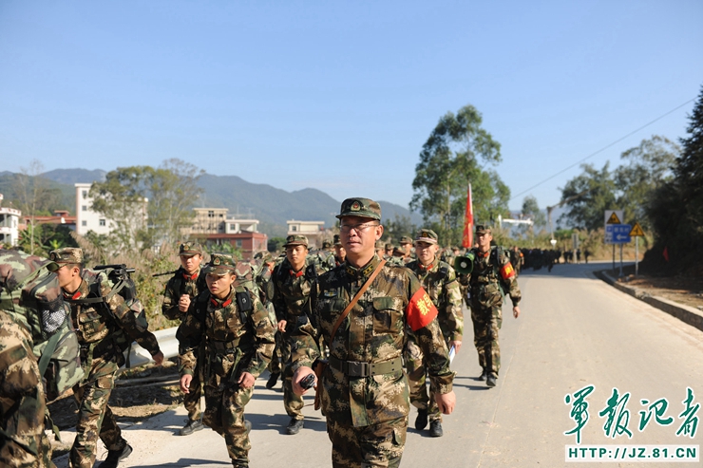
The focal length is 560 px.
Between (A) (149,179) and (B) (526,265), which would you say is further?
(A) (149,179)

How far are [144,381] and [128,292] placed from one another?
3.33 m

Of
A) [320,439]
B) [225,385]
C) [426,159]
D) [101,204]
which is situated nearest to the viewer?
[225,385]

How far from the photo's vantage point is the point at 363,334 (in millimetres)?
3297

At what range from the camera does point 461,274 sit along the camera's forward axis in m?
8.02

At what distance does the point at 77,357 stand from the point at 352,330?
1.54 metres

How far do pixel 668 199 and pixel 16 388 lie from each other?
103ft

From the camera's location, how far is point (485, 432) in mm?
5695

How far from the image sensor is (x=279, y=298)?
681 centimetres

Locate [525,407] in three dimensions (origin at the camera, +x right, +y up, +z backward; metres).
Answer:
(1.99, -1.99, -6.44)

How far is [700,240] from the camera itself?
24.7 metres

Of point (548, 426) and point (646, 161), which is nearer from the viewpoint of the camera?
point (548, 426)

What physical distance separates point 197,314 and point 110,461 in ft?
5.02

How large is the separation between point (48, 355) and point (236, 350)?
1.83 metres

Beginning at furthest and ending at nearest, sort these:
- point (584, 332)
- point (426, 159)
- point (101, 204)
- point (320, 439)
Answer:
1. point (101, 204)
2. point (426, 159)
3. point (584, 332)
4. point (320, 439)

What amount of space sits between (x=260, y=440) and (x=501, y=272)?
3992 mm

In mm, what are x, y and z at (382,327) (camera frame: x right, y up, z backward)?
(181, -546, -3309)

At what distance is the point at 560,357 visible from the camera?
9.08 meters

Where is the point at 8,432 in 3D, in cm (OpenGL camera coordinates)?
(-144, -83, -236)

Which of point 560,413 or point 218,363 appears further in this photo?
point 560,413

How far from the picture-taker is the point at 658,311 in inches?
580

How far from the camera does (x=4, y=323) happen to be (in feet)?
8.04

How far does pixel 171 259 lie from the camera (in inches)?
481
